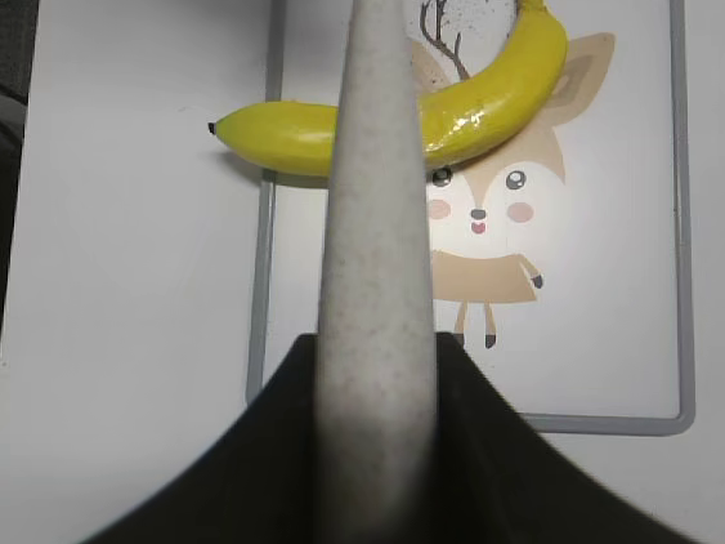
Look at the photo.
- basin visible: no
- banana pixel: (484, 92)
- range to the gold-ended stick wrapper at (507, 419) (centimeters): gold-ended stick wrapper not found
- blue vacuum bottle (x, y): not found
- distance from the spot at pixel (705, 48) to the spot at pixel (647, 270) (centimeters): 12.3
